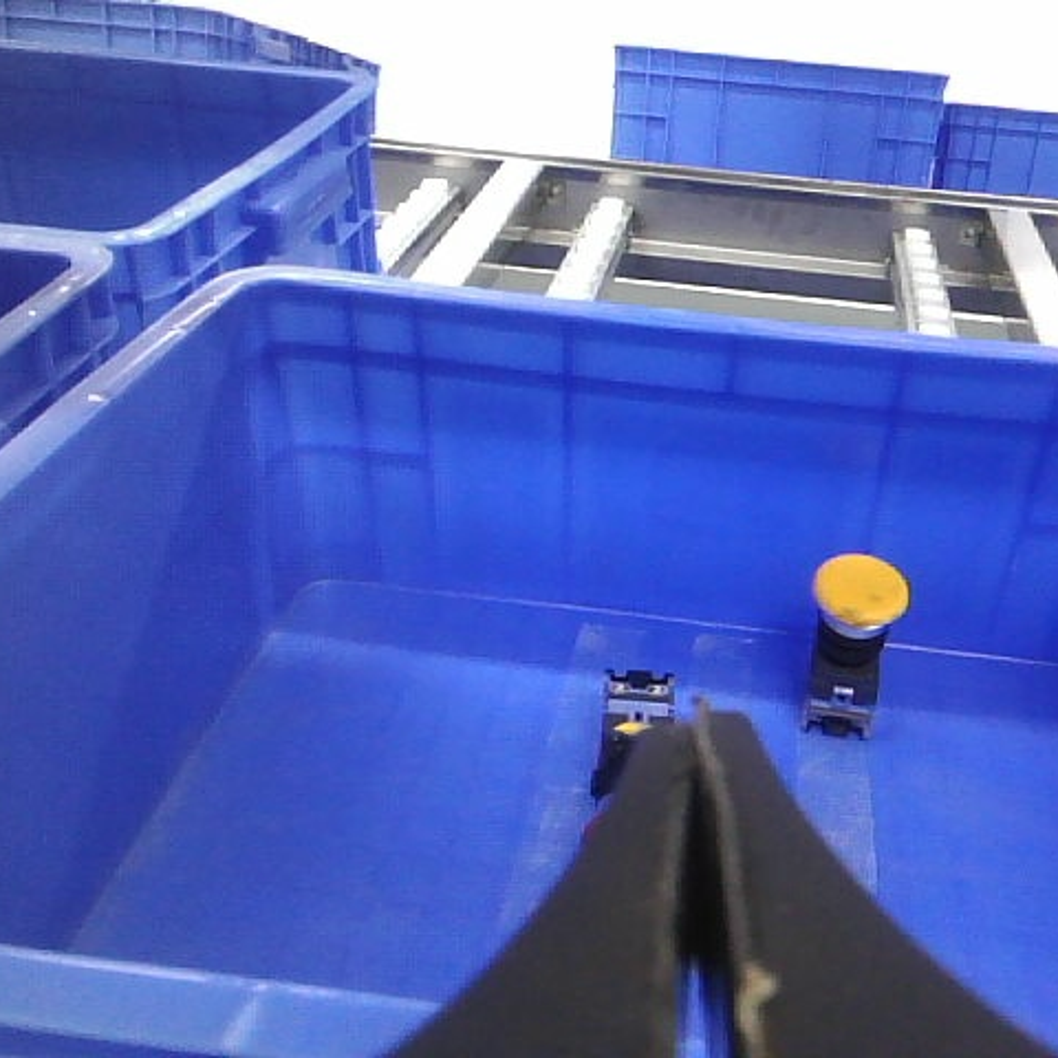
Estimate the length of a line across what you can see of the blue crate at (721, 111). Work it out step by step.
Physical span ~ 34.5 cm
Opposite edges: (615, 102), (938, 131)
Span in pixels = sqrt((938 - 615)**2 + (131 - 102)**2) = 324 px
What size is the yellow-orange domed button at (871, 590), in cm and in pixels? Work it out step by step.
Physical span ~ 3.7 cm
Opposite edges: (814, 590), (909, 590)
Span in pixels = 909 - 814 = 95 px
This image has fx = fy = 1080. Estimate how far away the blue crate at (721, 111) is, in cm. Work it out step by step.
Distance = focal length * physical span / span in pixels = 1080 * 34.5 / 324 = 115.0 cm
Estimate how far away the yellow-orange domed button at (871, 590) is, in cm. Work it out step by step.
Distance = focal length * physical span / span in pixels = 1080 * 3.7 / 95 = 42.1 cm
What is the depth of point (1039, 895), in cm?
40.2
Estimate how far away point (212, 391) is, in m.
0.418
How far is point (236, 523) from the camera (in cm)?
44.8
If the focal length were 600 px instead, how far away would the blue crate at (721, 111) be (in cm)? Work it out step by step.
Distance = focal length * physical span / span in pixels = 600 * 34.5 / 324 = 63.9 cm
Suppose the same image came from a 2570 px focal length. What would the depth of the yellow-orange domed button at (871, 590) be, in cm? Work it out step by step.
Distance = focal length * physical span / span in pixels = 2570 * 3.7 / 95 = 100.1 cm
